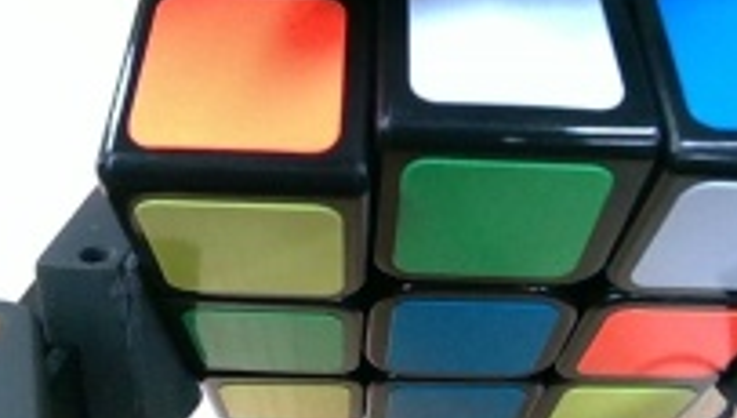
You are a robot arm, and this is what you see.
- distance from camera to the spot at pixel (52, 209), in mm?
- 190 mm
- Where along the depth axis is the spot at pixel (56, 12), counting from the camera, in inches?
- 8.9 in
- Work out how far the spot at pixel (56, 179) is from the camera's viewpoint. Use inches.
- 7.6 in
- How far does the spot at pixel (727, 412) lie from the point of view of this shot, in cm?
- 13.9 cm
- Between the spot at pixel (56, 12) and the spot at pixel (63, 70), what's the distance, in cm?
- 2.5 cm
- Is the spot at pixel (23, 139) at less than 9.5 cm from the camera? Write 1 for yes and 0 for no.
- 0
